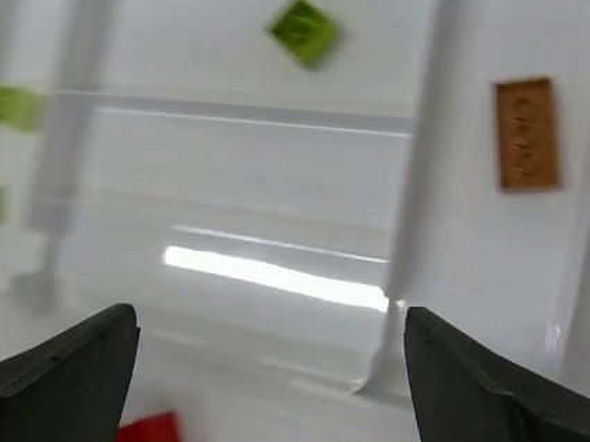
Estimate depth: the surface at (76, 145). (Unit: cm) 42.4
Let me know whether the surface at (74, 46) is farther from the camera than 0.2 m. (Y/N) Y
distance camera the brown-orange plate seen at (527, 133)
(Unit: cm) 31.5
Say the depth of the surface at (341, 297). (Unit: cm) 34.2
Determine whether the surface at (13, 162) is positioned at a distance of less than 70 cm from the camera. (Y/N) Y
